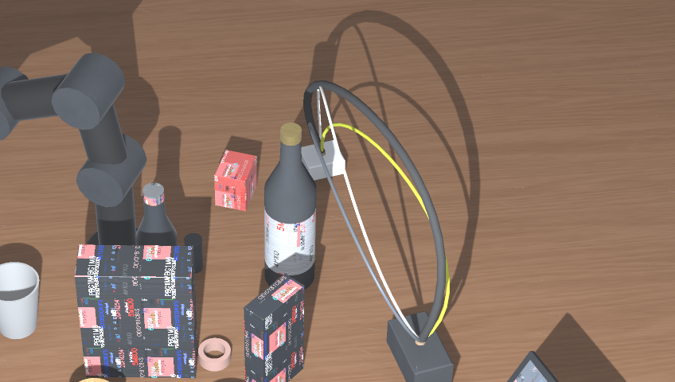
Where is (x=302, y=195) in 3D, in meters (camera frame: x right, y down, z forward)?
(-0.051, 0.006, 2.616)

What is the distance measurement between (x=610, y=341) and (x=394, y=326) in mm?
329

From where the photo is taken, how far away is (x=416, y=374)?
2.578 m

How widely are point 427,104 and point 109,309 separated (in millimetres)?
781

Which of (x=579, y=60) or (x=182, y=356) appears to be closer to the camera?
(x=182, y=356)

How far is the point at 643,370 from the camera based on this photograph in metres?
2.656

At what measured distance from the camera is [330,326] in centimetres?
270.2

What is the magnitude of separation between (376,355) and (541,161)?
0.505m

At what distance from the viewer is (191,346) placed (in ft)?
8.450

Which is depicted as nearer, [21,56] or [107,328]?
[107,328]

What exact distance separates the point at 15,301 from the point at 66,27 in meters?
0.737

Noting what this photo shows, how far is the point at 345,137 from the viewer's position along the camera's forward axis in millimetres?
3000

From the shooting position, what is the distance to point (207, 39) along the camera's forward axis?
317.2 cm

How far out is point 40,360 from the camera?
2641 mm

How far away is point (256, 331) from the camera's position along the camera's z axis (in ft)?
8.190

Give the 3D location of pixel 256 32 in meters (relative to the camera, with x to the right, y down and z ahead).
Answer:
(-0.142, -0.279, 3.189)

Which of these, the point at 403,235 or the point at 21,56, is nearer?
the point at 403,235

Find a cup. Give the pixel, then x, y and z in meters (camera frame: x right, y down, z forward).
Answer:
(18, 300), at (-0.456, 0.157, 2.599)
